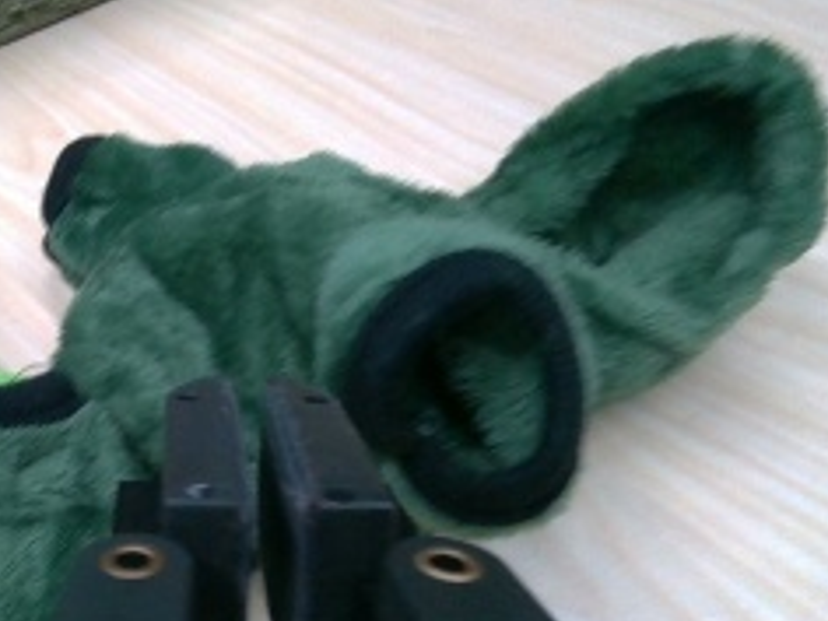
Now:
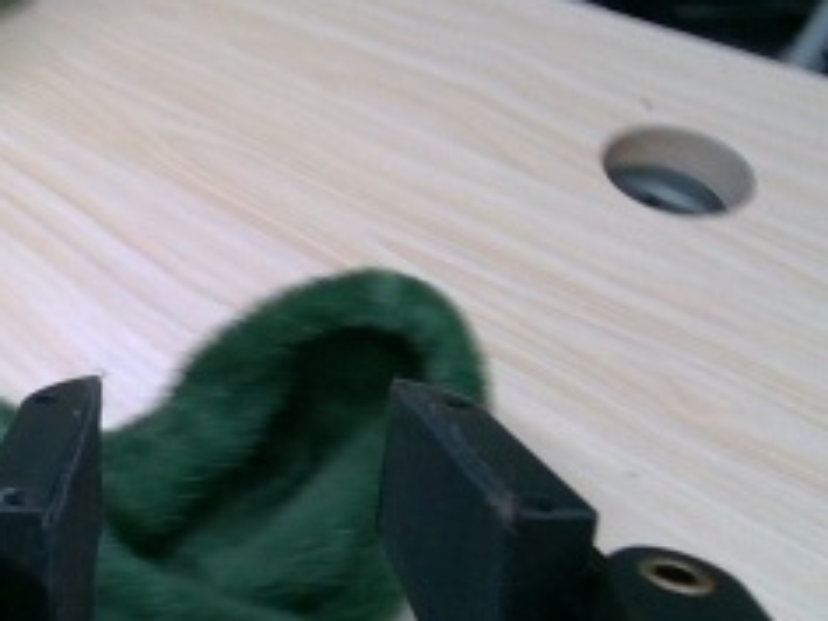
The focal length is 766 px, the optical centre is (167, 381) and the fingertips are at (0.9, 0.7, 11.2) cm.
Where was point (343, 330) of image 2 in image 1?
[691, 91]
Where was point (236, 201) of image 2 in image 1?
[496, 77]
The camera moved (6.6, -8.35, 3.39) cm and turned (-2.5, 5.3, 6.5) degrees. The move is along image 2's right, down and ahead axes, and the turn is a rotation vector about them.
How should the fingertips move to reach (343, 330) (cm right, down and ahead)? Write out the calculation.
In image 1: (691, 91)
Lens distortion: small
Corrected for the turn = (691, 91) rotated by (2.5, -5.3, -6.5) degrees = (566, 17)
Shift in y = 17 - 330 = -313 px
Pixels from centre = 17 - 381 = -364 px
Depth = (focal length * move down - pixels from centre * move ahead) / shift = (766 * (-8.35) - (-364) * 3.39) / (-313) = (-6396.1 - (-1233.96)) / (-313) = -5162.14 / (-313) = 16.5 cm
Right of the camera = (x - centre x) * depth / focal length = (343 - 167) * 16.5 / 766 = 3.8 cm
Down from the camera = (y - centre y) * depth / focal length = (330 - 381) * 16.5 / 766 = -1.1 cm
Offset = (right, down, depth) - fingertips = (3.8, -1.1, 16.5) - (0.9, 0.7, 11.2) = (2.9, -1.8, 5.3) cm
Between the fingers? no
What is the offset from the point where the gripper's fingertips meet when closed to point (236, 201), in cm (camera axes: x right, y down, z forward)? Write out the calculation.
In image 1: (496, 77)
Lens distortion: small
Corrected for the turn = (496, 77) rotated by (2.5, -5.3, -6.5) degrees = (383, 17)
Shift in y = 17 - 201 = -184 px
Pixels from centre = 17 - 381 = -364 px
Depth = (focal length * move down - pixels from centre * move ahead) / shift = (766 * (-8.35) - (-364) * 3.39) / (-184) = (-6396.1 - (-1233.96)) / (-184) = -5162.14 / (-184) = 28.1 cm
Right of the camera = (x - centre x) * depth / focal length = (236 - 167) * 28.1 / 766 = 2.5 cm
Down from the camera = (y - centre y) * depth / focal length = (201 - 381) * 28.1 / 766 = -6.6 cm
Offset = (right, down, depth) - fingertips = (2.5, -6.6, 28.1) - (0.9, 0.7, 11.2) = (1.6, -7.3, 16.9) cm
Between the fingers? no
